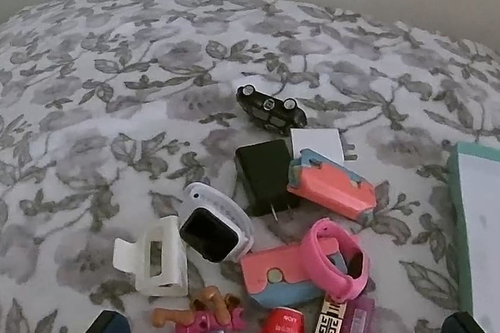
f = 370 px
Q: Is the measured width of the pink watch below 20 mm? (yes/no)
A: No.
Q: Right or left? Which way must the pink watch be moved for it to appear horizontally centred in the photo?
A: Left.
Q: For the pink watch at (339, 285) to reach the location of the purple box at (356, 326), what distances along the camera's left/right, up/down and forward/back are needed? Measure in millimeters.
A: Right by 14 mm, down by 30 mm, forward by 10 mm.
